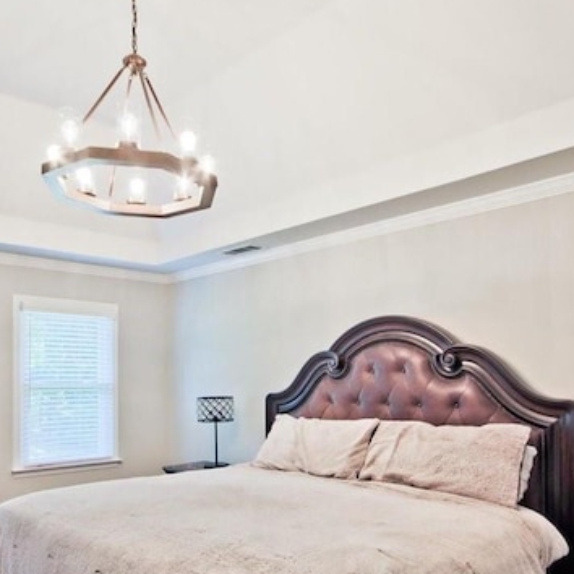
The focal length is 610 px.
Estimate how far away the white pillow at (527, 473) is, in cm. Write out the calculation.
Endpoints: (533, 446), (518, 502)
Real size ≈ 29.0 cm
Apparent size = sqrt((533 - 518)^2 + (502 - 446)^2) = 58 px
Depth = focal length * real size / apparent size = 610 * 29.0 / 58 = 305.0 cm
